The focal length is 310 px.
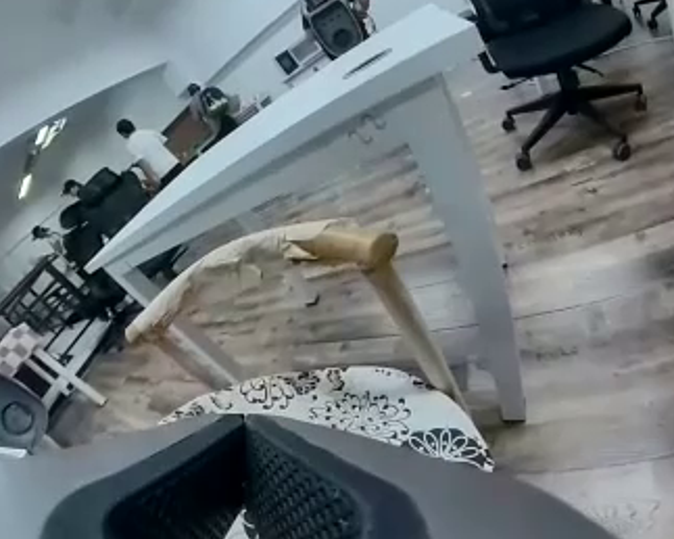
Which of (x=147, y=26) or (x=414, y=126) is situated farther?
(x=147, y=26)

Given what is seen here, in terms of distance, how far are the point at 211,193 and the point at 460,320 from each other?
84.3cm

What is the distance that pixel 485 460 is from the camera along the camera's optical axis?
29.0 centimetres

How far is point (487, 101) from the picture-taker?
1.88m

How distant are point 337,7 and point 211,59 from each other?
2.88m

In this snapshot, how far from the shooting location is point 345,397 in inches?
15.79

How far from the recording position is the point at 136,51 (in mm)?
3489

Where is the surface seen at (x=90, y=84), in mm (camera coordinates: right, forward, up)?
(-2944, 2848, 2408)

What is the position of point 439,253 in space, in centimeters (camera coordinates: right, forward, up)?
(38.9, 123.4, 5.8)

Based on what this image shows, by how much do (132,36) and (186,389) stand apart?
511.2 centimetres

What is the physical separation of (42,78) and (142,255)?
399.1cm

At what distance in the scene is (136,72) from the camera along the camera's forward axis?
3.47 meters

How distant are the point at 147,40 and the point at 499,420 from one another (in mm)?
5847

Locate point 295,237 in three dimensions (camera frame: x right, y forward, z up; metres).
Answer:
(-0.039, 0.301, 0.031)

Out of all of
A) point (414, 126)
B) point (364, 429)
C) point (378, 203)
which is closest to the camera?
point (414, 126)

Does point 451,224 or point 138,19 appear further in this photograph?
point 138,19

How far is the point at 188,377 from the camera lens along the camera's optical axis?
4.703 ft

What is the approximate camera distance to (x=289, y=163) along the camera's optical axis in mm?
352

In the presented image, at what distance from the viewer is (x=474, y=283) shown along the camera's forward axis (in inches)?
16.60

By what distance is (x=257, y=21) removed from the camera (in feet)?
11.69

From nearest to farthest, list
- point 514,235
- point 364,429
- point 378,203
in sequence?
1. point 364,429
2. point 514,235
3. point 378,203

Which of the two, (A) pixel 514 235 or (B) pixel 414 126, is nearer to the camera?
(B) pixel 414 126

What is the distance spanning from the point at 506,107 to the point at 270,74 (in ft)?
11.80
